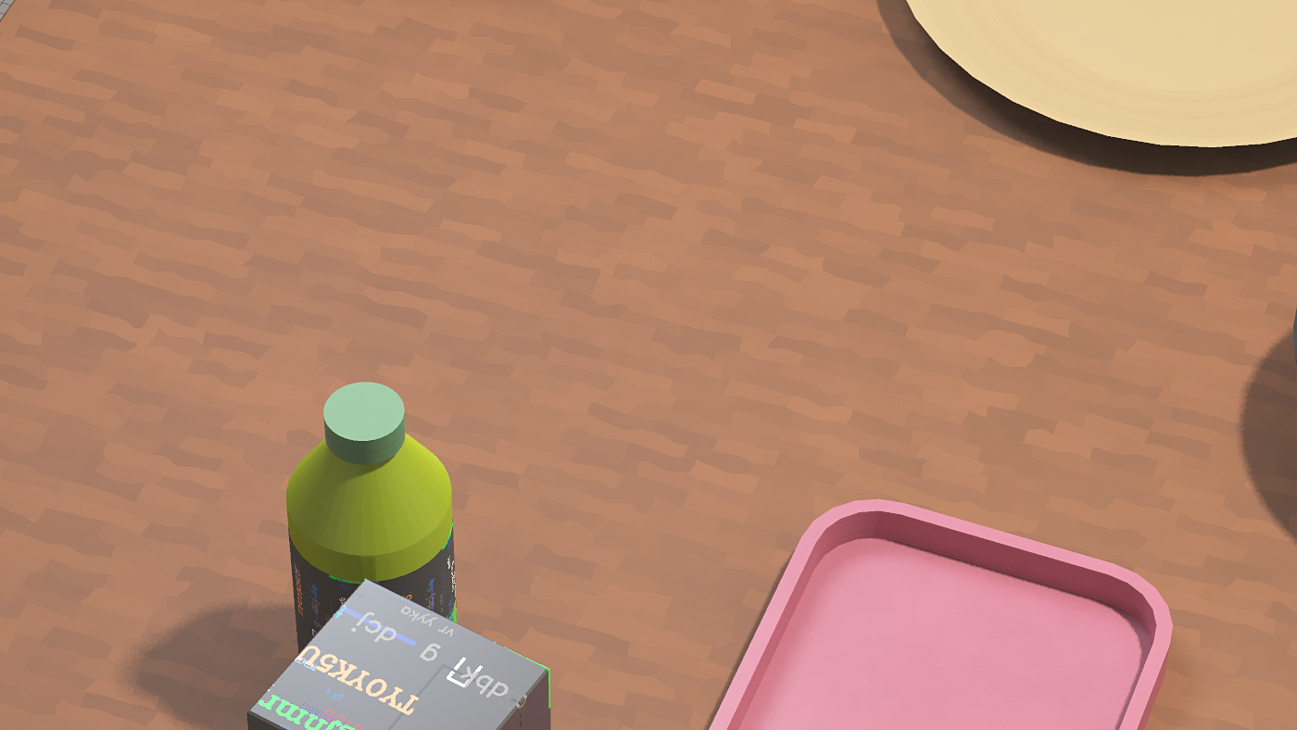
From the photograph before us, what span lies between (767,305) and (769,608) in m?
0.189

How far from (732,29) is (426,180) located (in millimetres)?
171

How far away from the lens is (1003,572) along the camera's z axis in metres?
1.669

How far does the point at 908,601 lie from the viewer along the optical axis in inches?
65.29

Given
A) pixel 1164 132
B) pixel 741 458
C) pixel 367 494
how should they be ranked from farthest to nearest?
pixel 1164 132 → pixel 741 458 → pixel 367 494

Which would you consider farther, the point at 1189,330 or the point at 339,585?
the point at 1189,330

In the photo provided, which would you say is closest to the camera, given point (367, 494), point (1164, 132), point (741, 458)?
point (367, 494)

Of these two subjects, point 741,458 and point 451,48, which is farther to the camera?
point 451,48

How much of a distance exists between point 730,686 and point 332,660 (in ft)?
0.872

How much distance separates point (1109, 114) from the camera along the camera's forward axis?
1.840 m

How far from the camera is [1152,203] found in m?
1.823

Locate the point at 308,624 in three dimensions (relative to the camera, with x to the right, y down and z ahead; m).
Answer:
(-0.131, 0.100, 1.587)

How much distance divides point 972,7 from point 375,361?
1.123 ft

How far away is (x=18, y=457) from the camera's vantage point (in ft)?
5.618

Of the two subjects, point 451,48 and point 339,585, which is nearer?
point 339,585

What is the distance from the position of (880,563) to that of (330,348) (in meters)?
0.260

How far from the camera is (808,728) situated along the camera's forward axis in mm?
1613

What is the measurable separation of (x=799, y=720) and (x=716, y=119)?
0.349 meters

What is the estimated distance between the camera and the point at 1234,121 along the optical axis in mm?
1838

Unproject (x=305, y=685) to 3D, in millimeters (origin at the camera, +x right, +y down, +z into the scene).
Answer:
(-114, 107, 1372)

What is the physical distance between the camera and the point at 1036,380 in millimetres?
1748

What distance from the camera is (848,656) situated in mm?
1638

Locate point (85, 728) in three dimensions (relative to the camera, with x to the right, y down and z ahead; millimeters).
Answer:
(-220, 142, 1614)
